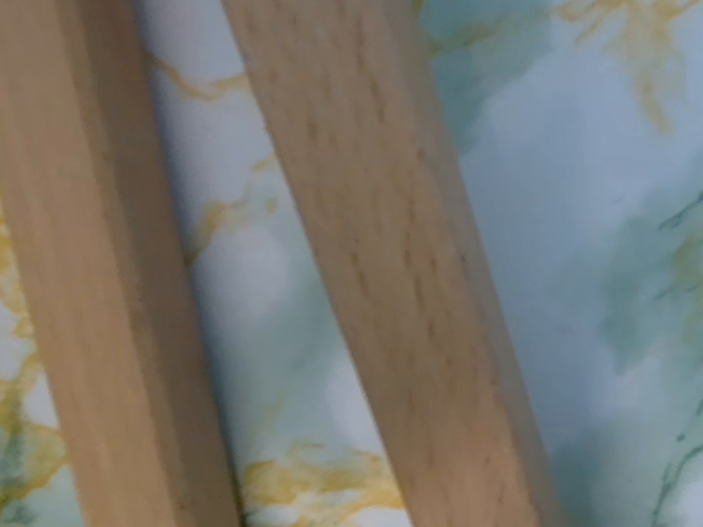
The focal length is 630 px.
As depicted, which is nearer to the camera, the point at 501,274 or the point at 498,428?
the point at 498,428

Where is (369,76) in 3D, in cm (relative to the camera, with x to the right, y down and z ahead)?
(0.3, -2.0, 7.4)

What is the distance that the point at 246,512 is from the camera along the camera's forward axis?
0.404 ft

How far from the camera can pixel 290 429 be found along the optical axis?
0.118 m

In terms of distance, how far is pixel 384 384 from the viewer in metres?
0.079

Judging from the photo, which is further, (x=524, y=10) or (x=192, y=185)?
(x=192, y=185)

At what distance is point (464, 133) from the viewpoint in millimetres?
100

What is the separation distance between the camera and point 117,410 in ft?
0.355

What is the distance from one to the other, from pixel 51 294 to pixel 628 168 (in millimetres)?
90

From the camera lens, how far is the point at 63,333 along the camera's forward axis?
0.109m

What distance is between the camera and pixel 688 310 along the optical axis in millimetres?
91

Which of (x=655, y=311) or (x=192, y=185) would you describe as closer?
(x=655, y=311)

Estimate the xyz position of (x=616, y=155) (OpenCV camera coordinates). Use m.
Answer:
(0.042, -0.016, 0.092)

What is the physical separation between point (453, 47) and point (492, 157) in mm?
17

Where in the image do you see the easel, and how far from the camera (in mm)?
(393,231), 75 mm

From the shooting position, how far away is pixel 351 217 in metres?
0.077

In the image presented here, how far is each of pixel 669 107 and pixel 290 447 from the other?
8.5cm
